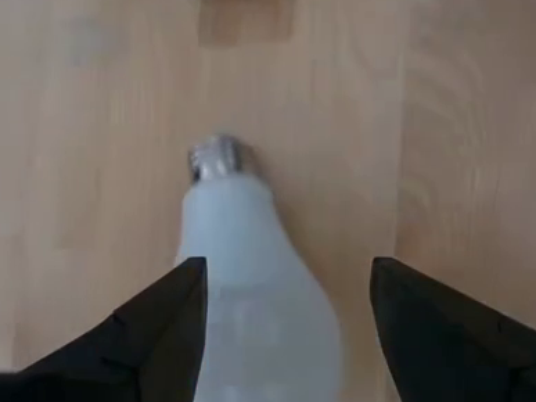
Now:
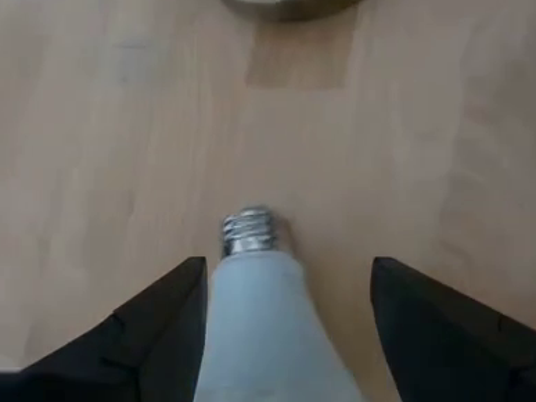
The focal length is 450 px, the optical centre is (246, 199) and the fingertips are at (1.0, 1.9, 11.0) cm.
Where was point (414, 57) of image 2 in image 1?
out of view
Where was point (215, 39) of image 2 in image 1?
[162, 7]
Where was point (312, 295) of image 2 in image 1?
[282, 219]
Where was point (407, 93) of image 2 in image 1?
[355, 32]
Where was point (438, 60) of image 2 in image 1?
out of view
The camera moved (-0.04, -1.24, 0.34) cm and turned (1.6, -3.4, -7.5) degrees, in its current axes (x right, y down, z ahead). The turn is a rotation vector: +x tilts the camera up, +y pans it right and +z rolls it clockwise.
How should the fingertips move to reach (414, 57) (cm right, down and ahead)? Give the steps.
Match in image 1: out of view, so can't triangulate
Depth by eye ≈ 16.6 cm
Right of the camera = (x - centre x) * depth / focal length = (414 - 246) * 16.6 / 450 = 6.2 cm
Down from the camera = (y - centre y) * depth / focal length = (57 - 199) * 16.6 / 450 = -5.2 cm
Offset = (right, down, depth) - fingertips = (6.2, -5.2, 16.6) - (1.0, 1.9, 11.0) = (5.2, -7.1, 5.6) cm
If I closed now, would that point be between the fingertips? no
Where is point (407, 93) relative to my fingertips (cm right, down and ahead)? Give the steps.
Match in image 1: (355, 32)
Lens distortion: small
Without the rotation = (355, 32) rotated by (-1.6, 3.4, 7.5) degrees = (403, 61)
Shift in y = 61 - 93 = -32 px
Pixels from centre = 61 - 199 = -138 px
Depth = (focal length * move down - pixels from centre * move ahead) / shift = (450 * (-1.24) - (-138) * 0.34) / (-32) = (-558 - (-46.92)) / (-32) = -511.08 / (-32) = 16.0 cm
Right of the camera = (x - centre x) * depth / focal length = (407 - 246) * 16.0 / 450 = 5.7 cm
Down from the camera = (y - centre y) * depth / focal length = (93 - 199) * 16.0 / 450 = -3.8 cm
Offset = (right, down, depth) - fingertips = (5.7, -3.8, 16.0) - (1.0, 1.9, 11.0) = (4.7, -5.7, 5.0) cm
If I closed now, would that point be between the fingertips? no
